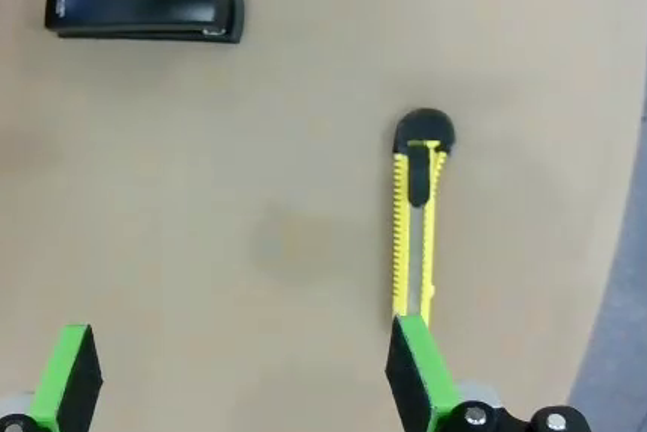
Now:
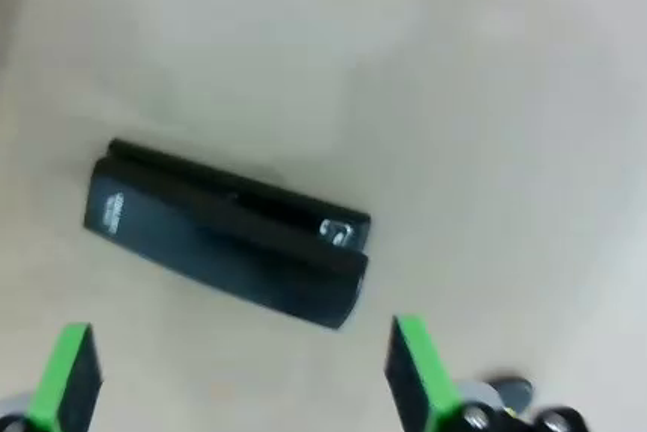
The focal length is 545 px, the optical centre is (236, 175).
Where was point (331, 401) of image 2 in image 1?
[266, 169]
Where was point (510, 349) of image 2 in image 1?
[405, 85]
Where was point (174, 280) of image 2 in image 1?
[119, 80]
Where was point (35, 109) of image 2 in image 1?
out of view
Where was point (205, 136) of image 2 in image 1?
out of view
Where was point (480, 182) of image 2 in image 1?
out of view
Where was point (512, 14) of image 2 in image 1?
out of view
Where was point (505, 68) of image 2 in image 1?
out of view
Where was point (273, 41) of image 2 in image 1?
out of view
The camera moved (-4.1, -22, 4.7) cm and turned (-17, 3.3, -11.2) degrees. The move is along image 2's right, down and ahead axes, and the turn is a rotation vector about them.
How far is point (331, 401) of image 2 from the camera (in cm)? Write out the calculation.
Same point in image 1: (266, 169)
Lens distortion: too large to triangulate
Estimated depth ~ 27.4 cm
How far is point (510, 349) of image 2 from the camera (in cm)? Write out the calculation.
Same point in image 1: (405, 85)
Lens distortion: too large to triangulate
Estimated depth ~ 25.4 cm
